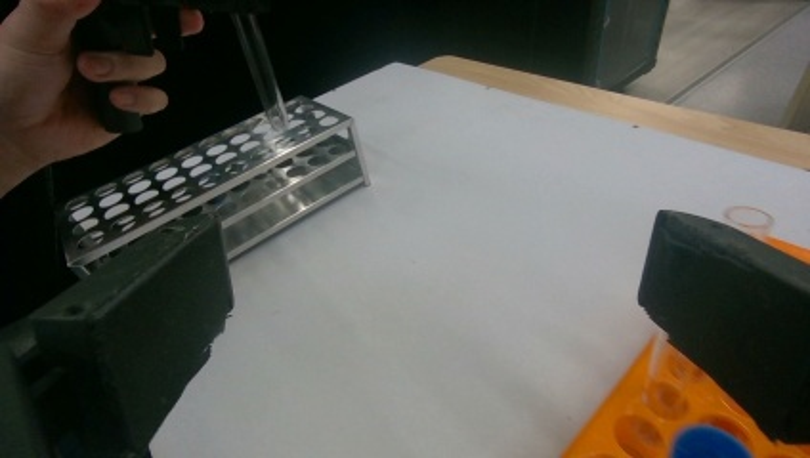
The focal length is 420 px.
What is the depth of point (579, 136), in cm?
42.9
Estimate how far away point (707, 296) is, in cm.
7.2
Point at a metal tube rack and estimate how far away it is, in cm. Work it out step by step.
Pixel: (256, 176)
Opposite edges: (68, 266), (355, 136)
Size in pixels = sqrt((355 - 68)^2 + (266 - 136)^2) = 315 px
Real size ≈ 23.9 cm
Depth = focal length * real size / size in pixels = 420 * 23.9 / 315 = 31.9 cm
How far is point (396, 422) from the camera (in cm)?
23.6
